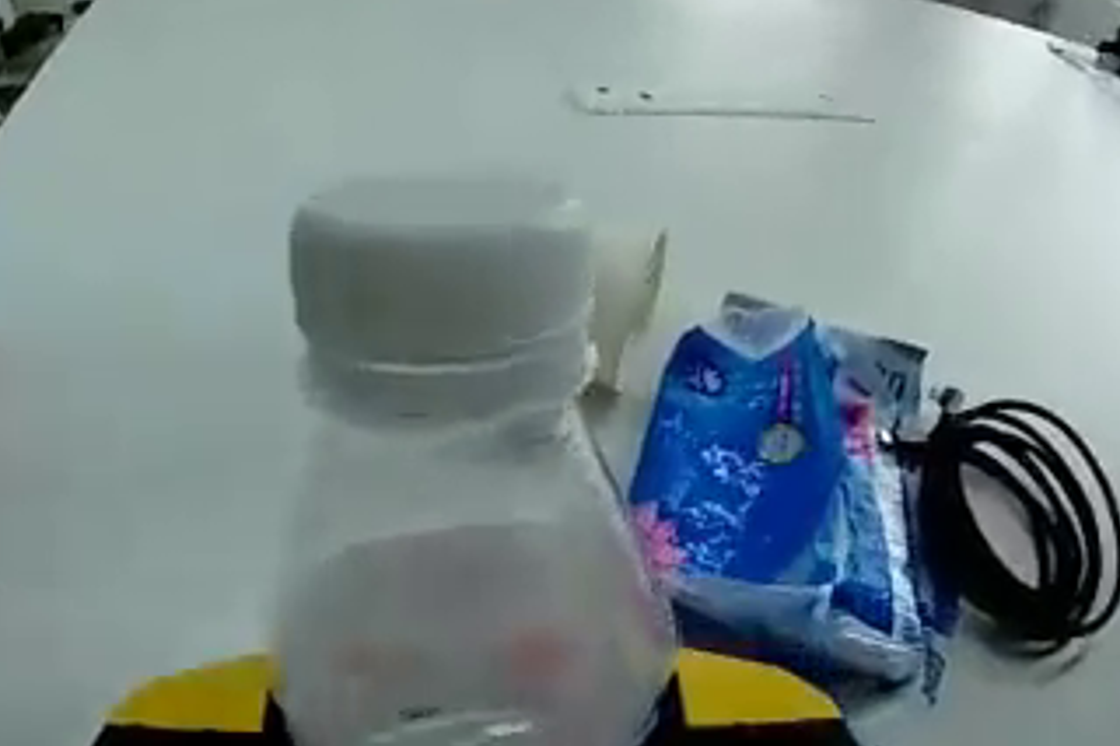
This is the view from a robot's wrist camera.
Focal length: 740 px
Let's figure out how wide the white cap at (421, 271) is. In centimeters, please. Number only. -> 1.8
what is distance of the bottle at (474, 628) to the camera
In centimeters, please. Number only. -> 7.6
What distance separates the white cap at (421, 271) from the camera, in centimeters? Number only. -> 6.5
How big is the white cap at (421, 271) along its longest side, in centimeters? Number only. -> 2.9
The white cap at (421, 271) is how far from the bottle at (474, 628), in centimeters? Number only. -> 3.9
